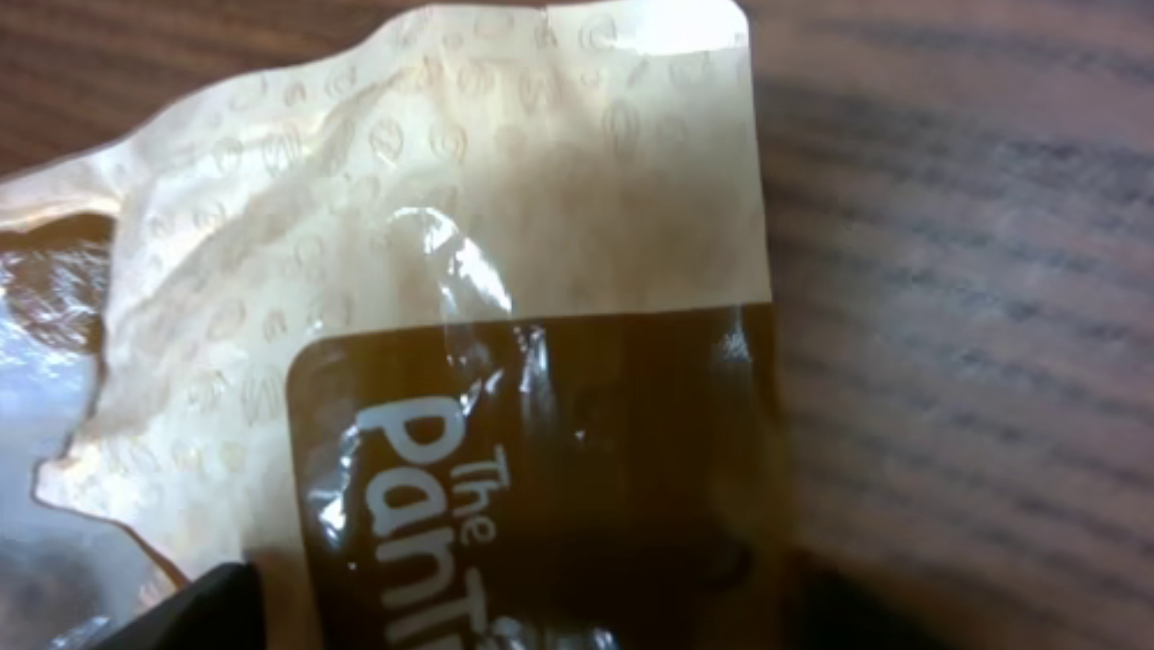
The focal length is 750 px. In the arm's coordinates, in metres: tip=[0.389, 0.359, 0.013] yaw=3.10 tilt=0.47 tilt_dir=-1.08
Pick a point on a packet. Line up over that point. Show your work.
Packet: at (434, 411)
Spot straight below the gripper: (541, 597)
Gap right in the picture: about -0.013 m
Gap up in the picture: about 0.024 m
Picture right, in the arm's axes = (cos(yaw), sin(yaw)) = (cos(3.10), sin(3.10)) = (-0.999, 0.042)
Picture up, in the arm's axes = (-sin(yaw), cos(yaw)) = (-0.042, -0.999)
Move = gap right * picture right + gap up * picture up = -0.013 * (-0.999, 0.042) + 0.024 * (-0.042, -0.999) = (0.012, -0.025) m
Goal = tip + move = (0.389, 0.359) + (0.012, -0.025) = (0.401, 0.334) m
Length of the move = sqrt(0.012^2 + (-0.025)^2) = 0.028 m
Lined up before moving (within 0.02 m)? 0.028 >= 0.02, so no
